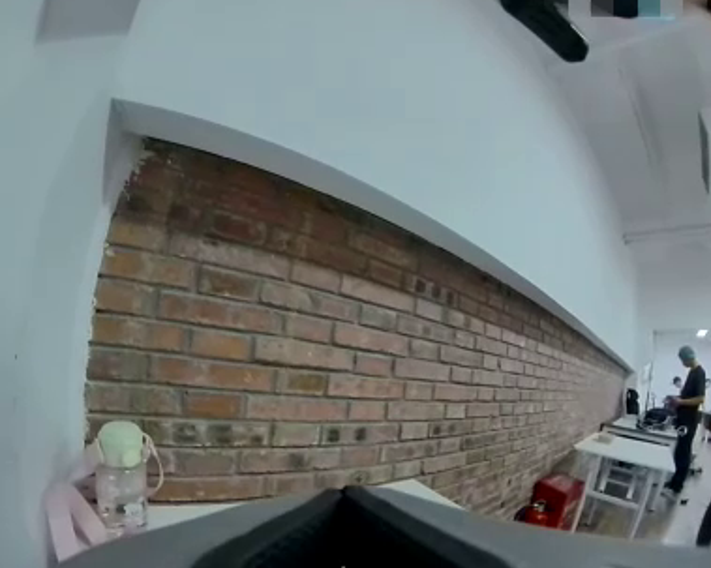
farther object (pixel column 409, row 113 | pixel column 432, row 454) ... pixel column 432, row 454
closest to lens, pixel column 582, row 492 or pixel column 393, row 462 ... pixel column 393, row 462
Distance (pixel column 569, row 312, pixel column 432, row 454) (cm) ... 91.8
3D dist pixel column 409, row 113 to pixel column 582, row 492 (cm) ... 201.4
